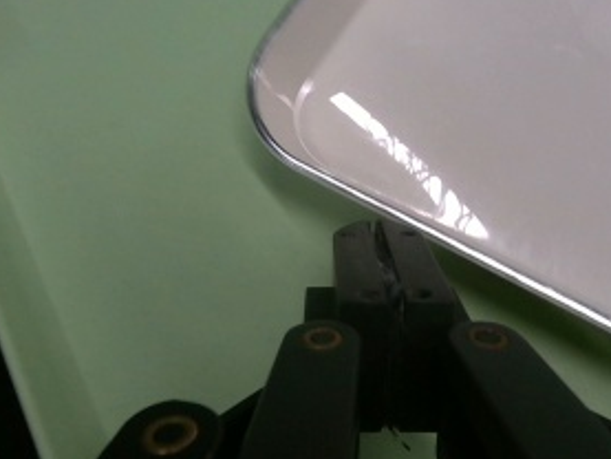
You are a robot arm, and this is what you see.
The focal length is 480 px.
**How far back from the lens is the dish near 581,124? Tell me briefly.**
About 127 mm from the camera.

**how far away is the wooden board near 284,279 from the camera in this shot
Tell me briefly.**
I'd need a view that shows the wooden board, and this one doesn't.

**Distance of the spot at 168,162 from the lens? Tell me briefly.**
154 mm.

